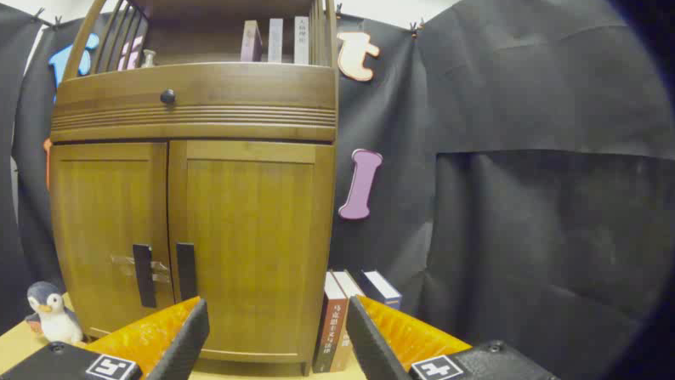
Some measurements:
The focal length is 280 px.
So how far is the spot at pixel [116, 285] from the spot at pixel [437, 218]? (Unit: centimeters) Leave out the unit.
105.2

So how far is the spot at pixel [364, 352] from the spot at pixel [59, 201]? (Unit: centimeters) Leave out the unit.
57.9

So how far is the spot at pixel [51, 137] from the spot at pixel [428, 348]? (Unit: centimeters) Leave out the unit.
63.4

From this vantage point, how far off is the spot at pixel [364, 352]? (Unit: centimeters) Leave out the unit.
11.3

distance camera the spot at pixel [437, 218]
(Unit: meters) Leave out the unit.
1.021

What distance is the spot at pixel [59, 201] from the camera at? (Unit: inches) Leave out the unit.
12.2

